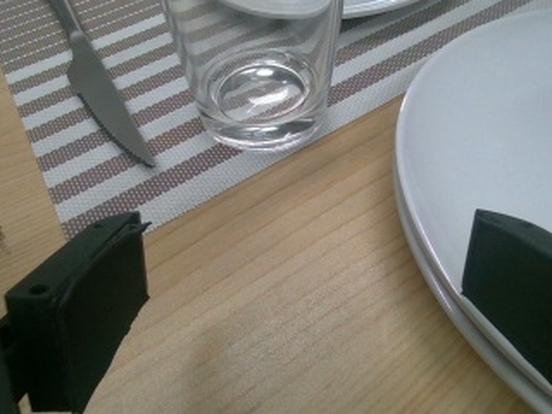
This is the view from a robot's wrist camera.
I need to know which of the surface at <218, 218> and the surface at <380, 338> is farther from the camera. Answer: The surface at <218, 218>.
From the surface at <380, 338>, how far is the surface at <159, 319>? Answer: 78 millimetres.
Give me the depth of the surface at <100, 390>. Answer: 122 millimetres.
Estimate how far from the lens the surface at <366, 290> is. Answer: 138 millimetres.
What's the camera's distance to the surface at <175, 383>? Answer: 123 millimetres.
Find the distance between the surface at <406, 321> and the surface at <366, 290>. Answer: 17 millimetres.
